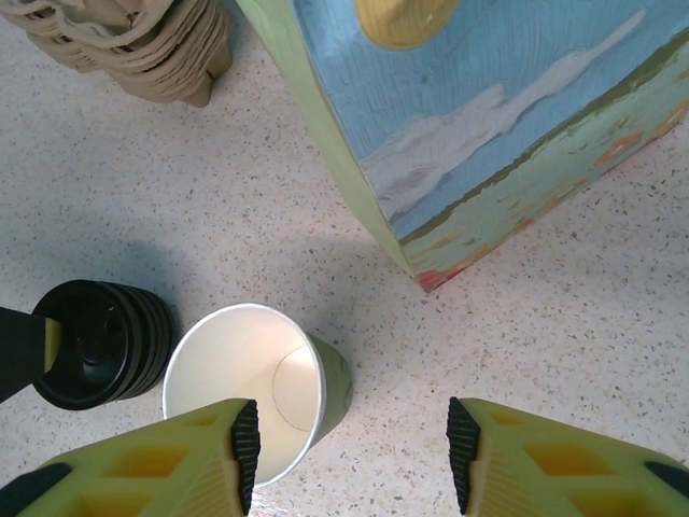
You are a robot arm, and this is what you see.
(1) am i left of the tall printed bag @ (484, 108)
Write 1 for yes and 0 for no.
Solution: 1
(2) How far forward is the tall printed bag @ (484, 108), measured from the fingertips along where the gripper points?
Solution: 71 millimeters
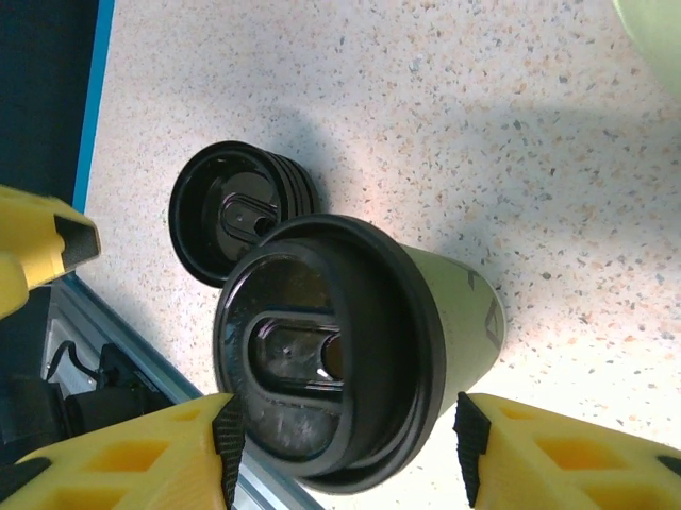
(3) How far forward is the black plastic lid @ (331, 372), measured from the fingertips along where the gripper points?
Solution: 25 millimeters
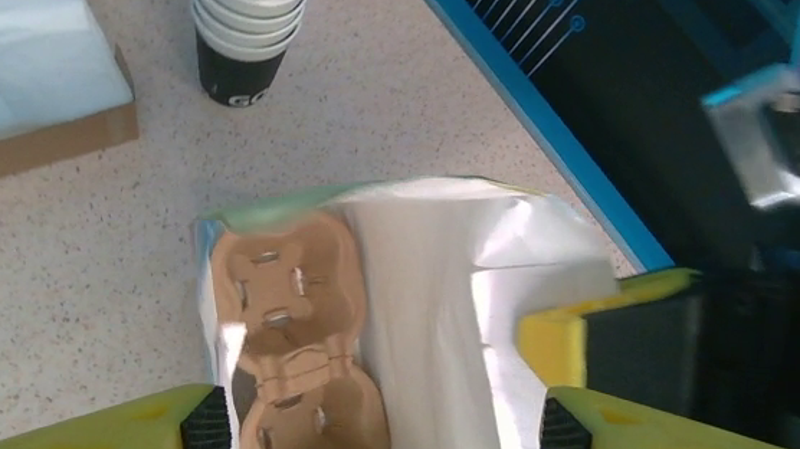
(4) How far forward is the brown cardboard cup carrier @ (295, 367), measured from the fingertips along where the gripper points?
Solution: 206 millimeters
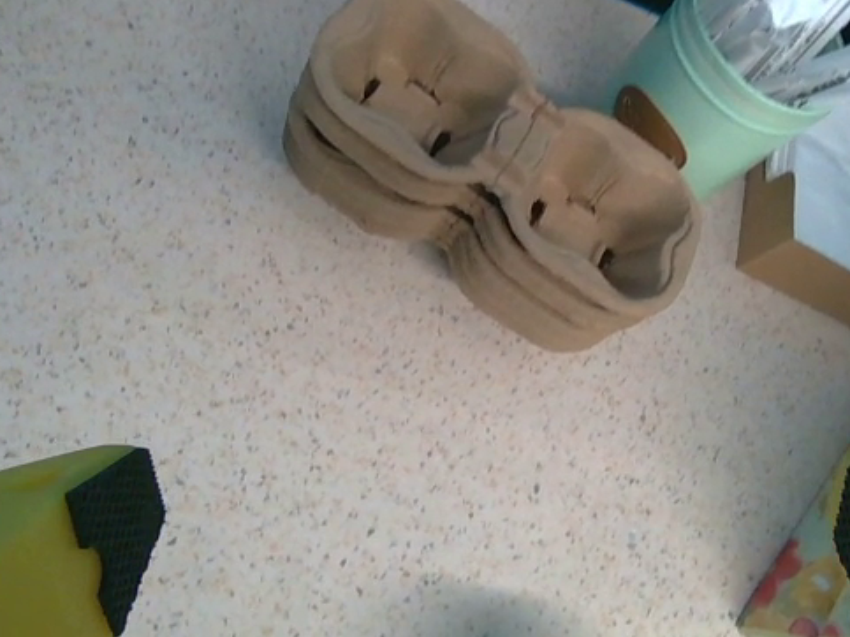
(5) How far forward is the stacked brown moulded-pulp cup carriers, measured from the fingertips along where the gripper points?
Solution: 233 millimeters
